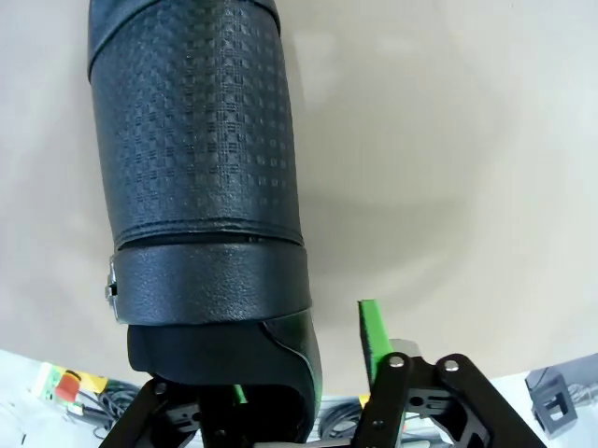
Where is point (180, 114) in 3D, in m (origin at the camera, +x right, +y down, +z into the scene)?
(-0.034, -0.033, 0.089)

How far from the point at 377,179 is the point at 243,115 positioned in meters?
0.091

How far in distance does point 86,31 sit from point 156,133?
0.097m

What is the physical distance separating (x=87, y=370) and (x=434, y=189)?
335mm

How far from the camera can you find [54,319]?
227 millimetres

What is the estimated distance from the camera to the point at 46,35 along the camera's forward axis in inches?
4.64

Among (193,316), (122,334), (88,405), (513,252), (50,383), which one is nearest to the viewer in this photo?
(193,316)

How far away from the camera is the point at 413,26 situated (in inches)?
4.97

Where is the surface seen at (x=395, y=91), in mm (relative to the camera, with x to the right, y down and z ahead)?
(43, -63, 143)

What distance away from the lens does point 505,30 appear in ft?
0.403

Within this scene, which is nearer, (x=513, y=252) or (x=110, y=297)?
(x=110, y=297)

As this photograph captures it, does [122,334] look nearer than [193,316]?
No

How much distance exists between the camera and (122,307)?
0.308 ft

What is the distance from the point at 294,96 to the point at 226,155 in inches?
2.64

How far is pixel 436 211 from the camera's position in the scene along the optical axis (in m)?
0.176

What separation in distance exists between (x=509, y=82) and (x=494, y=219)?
81 millimetres

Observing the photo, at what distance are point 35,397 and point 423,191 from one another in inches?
25.00

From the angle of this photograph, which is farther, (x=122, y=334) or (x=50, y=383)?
(x=50, y=383)

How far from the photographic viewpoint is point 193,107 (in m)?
0.090

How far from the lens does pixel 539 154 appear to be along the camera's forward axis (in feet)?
0.513

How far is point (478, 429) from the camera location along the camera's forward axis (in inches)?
2.82

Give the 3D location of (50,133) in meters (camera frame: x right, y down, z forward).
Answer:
(-0.138, -0.053, 0.147)

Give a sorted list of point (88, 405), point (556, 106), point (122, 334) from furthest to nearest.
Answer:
point (88, 405)
point (122, 334)
point (556, 106)
